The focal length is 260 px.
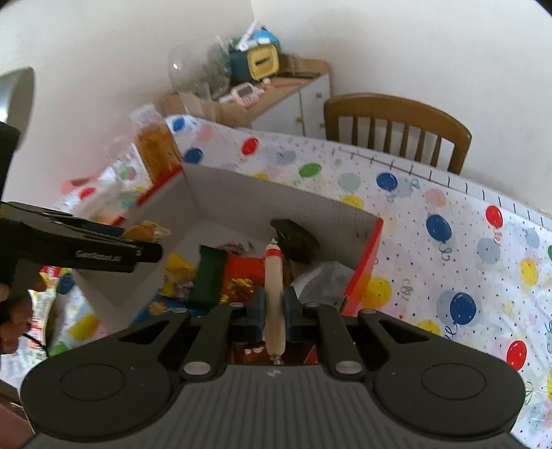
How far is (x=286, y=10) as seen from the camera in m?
0.805

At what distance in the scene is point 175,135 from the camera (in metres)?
0.565

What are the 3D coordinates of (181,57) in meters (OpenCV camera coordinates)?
(-0.280, -0.523, 0.621)

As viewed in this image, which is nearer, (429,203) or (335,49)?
(429,203)

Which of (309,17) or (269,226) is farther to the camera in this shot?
(309,17)

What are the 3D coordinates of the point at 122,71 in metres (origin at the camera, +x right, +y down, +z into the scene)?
(-0.445, -0.468, 0.558)

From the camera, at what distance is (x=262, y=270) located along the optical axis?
254 millimetres

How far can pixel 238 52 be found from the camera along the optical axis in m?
0.754

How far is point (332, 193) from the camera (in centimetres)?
40.9

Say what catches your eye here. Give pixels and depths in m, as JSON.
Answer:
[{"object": "beige sausage stick", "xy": [274, 287], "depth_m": 0.135}]

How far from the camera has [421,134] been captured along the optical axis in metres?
0.634

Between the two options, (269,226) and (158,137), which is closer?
(269,226)

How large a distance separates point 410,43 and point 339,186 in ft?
2.573

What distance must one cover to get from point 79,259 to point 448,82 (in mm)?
1127

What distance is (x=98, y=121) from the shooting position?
562mm

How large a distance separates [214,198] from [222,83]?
2.033ft

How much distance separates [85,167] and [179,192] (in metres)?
0.475

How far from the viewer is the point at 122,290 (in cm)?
30.9
